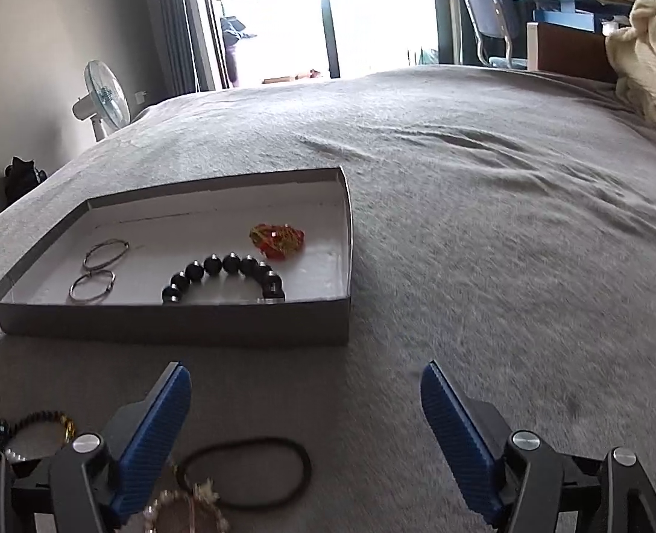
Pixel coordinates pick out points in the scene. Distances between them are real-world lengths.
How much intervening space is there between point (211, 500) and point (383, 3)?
9.202 feet

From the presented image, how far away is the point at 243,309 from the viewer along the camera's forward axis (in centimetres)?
19.1

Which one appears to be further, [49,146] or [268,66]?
[268,66]

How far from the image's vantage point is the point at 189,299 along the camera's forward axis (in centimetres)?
25.2

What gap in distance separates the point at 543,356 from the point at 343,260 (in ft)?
0.510

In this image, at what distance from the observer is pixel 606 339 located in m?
0.185

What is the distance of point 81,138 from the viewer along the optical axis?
160.0 cm

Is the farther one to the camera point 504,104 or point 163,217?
point 504,104

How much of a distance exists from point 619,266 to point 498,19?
1230 millimetres

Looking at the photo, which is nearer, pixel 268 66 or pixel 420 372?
pixel 420 372

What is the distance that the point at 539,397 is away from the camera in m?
0.163

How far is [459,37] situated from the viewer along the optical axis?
6.245ft

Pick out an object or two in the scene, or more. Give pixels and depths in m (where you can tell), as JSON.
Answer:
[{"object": "chair", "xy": [488, 18], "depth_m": 1.077}, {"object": "fan", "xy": [105, 102], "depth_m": 1.460}, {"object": "black hair tie", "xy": [247, 473]}]

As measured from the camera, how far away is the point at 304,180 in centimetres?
34.9

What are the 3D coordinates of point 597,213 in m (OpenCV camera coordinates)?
(0.282, -0.056, 0.308)

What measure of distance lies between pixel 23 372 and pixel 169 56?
8.542 feet

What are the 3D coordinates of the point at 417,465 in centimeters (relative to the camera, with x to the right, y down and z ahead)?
(4.1, 8.7, 14.4)

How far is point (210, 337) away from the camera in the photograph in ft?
0.676
